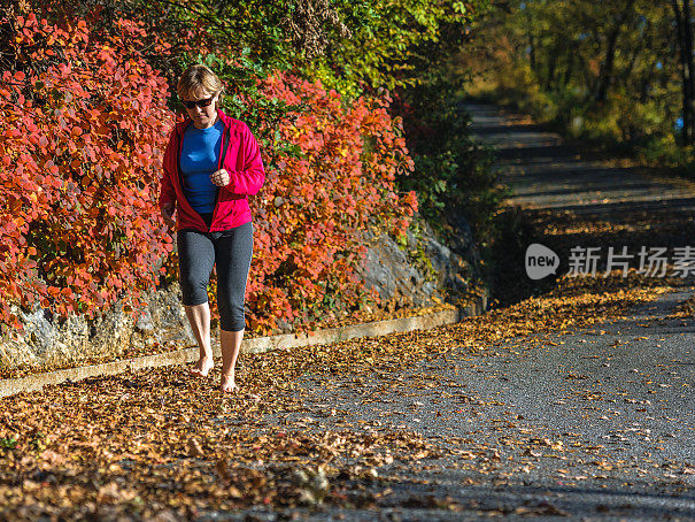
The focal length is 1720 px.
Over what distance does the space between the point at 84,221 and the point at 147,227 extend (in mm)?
676

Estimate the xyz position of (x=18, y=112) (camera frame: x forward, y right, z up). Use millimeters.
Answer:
(11000, -2107, 954)

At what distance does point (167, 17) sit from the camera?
16.1m

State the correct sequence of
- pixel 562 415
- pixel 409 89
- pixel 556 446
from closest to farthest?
1. pixel 556 446
2. pixel 562 415
3. pixel 409 89

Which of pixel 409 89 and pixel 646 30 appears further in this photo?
pixel 646 30

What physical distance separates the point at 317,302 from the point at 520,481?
908 centimetres

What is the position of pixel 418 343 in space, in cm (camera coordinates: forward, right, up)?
(1631, 67, -78)

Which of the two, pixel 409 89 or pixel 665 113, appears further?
pixel 665 113

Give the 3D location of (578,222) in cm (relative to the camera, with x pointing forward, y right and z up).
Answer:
(3336, 447, 74)

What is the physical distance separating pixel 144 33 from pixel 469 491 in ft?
25.1

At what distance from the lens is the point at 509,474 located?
7.82 metres

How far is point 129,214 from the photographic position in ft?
40.2

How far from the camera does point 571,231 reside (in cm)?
3163

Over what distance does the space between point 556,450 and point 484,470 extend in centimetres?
104

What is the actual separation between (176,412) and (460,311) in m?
11.1

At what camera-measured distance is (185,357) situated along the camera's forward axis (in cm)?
1375

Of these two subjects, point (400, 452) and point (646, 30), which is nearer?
point (400, 452)

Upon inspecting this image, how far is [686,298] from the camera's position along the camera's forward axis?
20691 millimetres

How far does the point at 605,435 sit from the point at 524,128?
215 feet

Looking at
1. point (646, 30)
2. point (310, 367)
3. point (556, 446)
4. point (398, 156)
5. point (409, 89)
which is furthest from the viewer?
point (646, 30)

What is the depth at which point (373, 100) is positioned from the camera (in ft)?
61.1

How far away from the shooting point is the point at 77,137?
11.8m

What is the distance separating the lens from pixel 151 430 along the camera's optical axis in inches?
362
